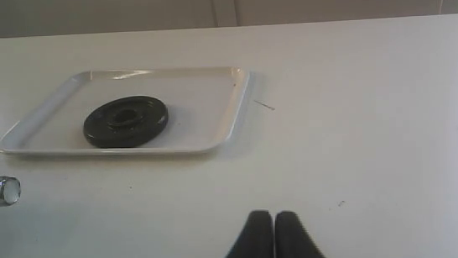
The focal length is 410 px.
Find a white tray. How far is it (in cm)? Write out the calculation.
Pixel: (202, 98)
Opposite edges: (28, 114), (239, 109)
Apparent size = √((239 − 28)² + (114 − 109)²) = 211 px
Actual size ≈ 27.2 cm
Depth = focal length × actual size / apparent size = 410 × 27.2 / 211 = 52.9 cm
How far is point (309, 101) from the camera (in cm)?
52.1
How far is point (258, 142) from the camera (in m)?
0.456
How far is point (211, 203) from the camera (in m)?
0.380
